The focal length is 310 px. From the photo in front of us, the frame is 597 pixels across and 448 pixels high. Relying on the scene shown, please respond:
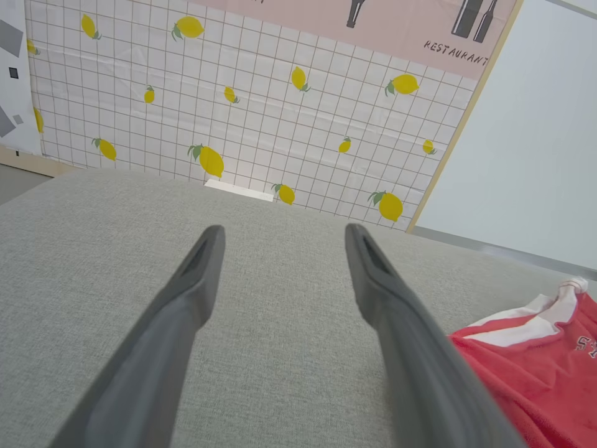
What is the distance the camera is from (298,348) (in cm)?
24.2

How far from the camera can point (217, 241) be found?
96 millimetres

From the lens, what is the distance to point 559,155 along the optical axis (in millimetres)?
1055

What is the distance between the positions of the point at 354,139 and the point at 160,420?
35.45 inches

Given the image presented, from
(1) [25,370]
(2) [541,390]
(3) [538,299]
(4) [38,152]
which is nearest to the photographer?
(1) [25,370]

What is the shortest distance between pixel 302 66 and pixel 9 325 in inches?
31.85

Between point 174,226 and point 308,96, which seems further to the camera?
point 308,96

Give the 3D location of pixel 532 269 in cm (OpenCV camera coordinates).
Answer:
(36.2, 7.1, 49.6)

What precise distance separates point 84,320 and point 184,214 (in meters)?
0.171

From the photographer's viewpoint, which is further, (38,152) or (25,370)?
(38,152)

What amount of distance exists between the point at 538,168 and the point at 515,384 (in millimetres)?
1114

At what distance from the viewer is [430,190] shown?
0.965 meters

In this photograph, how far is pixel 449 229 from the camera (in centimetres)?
120.5

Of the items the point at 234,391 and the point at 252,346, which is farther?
the point at 252,346

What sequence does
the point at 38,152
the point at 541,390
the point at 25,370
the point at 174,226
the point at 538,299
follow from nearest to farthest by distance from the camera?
the point at 25,370 → the point at 541,390 → the point at 174,226 → the point at 538,299 → the point at 38,152

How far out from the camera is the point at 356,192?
0.973 m

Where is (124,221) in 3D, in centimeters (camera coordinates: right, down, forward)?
(-19.6, -0.3, 32.3)

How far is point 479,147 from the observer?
1042mm

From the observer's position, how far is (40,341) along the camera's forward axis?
19.1cm

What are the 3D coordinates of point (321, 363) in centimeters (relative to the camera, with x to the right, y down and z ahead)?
(1.7, 10.6, 23.7)

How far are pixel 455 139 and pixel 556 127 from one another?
407 millimetres

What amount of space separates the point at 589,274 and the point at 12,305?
1.745 meters

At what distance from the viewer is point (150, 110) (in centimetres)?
84.9
